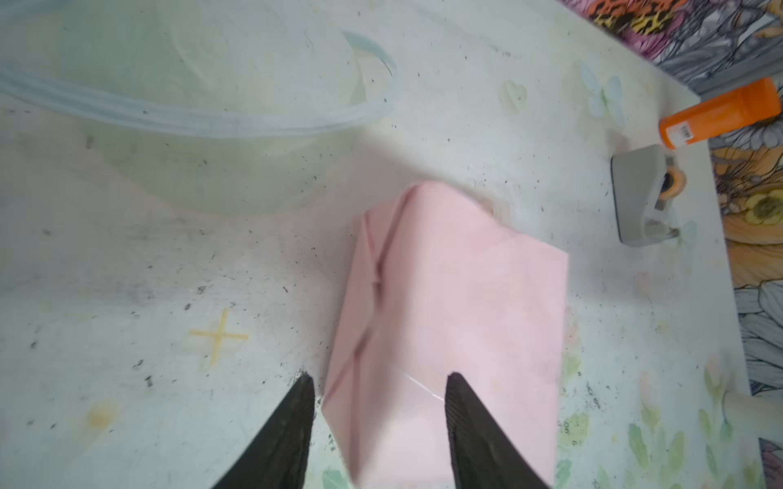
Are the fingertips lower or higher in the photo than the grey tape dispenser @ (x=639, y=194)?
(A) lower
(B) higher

A

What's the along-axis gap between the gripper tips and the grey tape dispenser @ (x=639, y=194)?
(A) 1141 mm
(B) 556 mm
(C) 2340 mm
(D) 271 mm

D

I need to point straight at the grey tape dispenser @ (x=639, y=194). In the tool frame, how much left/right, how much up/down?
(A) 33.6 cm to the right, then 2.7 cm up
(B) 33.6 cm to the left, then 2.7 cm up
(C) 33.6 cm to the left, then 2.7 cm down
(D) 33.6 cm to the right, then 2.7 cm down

D

